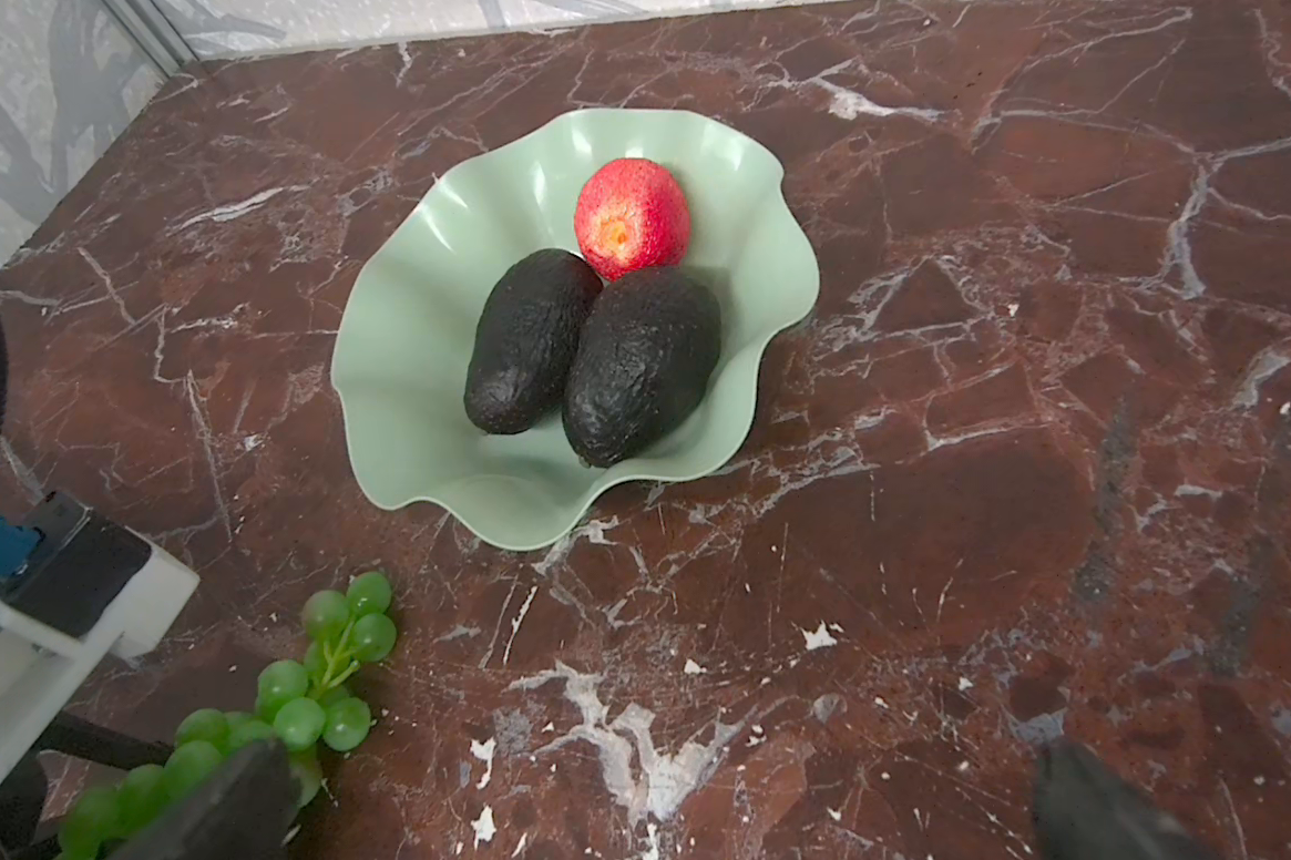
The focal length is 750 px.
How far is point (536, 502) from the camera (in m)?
0.32
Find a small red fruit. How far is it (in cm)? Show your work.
Location: (629, 212)
Edge pixels: (576, 230), (685, 202)
Apparent size = √((685 − 576)² + (230 − 202)²) = 113 px
Physical size ≈ 5.4 cm
Depth = focal length × physical size ÷ apparent size = 750 × 5.4 ÷ 113 = 35.8 cm
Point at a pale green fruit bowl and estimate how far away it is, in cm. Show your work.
Location: (519, 489)
Edge pixels: (344, 421), (797, 224)
Apparent size = √((797 − 344)² + (421 − 224)²) = 494 px
Physical size ≈ 21.5 cm
Depth = focal length × physical size ÷ apparent size = 750 × 21.5 ÷ 494 = 32.6 cm
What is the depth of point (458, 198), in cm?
40.5
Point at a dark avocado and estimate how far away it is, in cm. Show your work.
Location: (541, 299)
Edge pixels: (493, 432), (559, 250)
Apparent size = √((559 − 493)² + (432 − 250)²) = 194 px
Physical size ≈ 8.7 cm
Depth = focal length × physical size ÷ apparent size = 750 × 8.7 ÷ 194 = 33.6 cm
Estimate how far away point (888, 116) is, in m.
0.43
